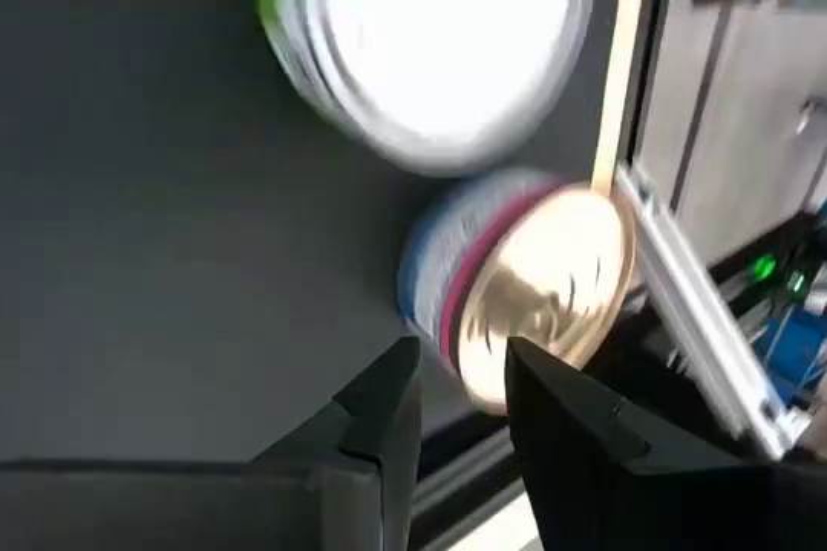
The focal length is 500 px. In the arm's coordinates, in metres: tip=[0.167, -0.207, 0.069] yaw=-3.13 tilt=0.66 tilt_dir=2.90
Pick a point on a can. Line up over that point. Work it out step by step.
Can: at (434, 75)
Going straight down, the gripper lands at: (317, 257)
Offset right in the image ~ 0.016 m
Offset up in the image ~ 0.057 m
Image right, in the arm's axes = (cos(yaw), sin(yaw)) = (cos(-3.13), sin(-3.13)) = (-1.000, -0.012)
Image up, in the arm's axes = (-sin(yaw), cos(yaw)) = (0.012, -1.000)
Move = offset right * image right + offset up * image up = 0.016 * (-1.000, -0.012) + 0.057 * (0.012, -1.000) = (-0.015, -0.057) m
New position = tip + move = (0.167, -0.207) + (-0.015, -0.057) = (0.152, -0.264) m
Length of the move = sqrt((-0.015)**2 + (-0.057)**2) = 0.059 m
Lined up before the move (within 0.02 m)? 0.059 >= 0.02, so no
